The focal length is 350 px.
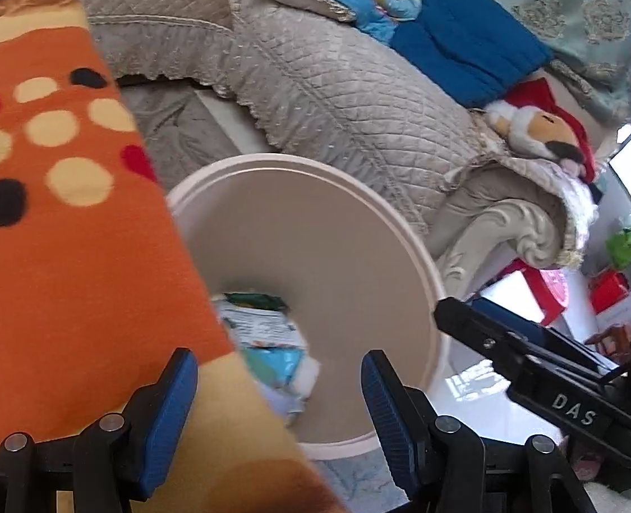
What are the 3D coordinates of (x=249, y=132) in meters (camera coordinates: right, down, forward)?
(-0.191, -0.371, 0.974)

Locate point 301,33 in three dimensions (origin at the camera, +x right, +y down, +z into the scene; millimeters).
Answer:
(-21, -578, 762)

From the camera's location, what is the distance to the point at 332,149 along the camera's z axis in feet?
2.445

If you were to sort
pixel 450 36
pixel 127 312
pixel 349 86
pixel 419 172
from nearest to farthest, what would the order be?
pixel 127 312 → pixel 419 172 → pixel 349 86 → pixel 450 36

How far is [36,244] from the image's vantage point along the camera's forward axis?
0.370 feet

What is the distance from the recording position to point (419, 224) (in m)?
0.634

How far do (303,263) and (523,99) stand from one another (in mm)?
896

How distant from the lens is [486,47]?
0.795 meters

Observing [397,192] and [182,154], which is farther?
[182,154]

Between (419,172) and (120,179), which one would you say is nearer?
(120,179)

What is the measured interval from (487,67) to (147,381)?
3.532 ft

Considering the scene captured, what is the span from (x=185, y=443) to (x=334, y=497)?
6.8cm

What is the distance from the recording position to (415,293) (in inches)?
13.17

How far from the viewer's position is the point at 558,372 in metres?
0.110

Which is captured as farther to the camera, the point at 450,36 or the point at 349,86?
the point at 450,36

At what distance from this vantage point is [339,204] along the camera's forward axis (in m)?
0.358

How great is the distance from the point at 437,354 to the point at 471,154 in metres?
0.539

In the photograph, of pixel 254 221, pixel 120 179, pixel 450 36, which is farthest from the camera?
pixel 450 36

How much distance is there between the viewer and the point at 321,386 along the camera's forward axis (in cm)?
44.7

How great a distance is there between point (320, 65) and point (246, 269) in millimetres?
555

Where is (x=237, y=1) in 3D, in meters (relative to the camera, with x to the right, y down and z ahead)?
(-0.222, -0.826, 0.871)

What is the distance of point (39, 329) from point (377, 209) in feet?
1.022

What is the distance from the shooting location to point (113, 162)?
153mm
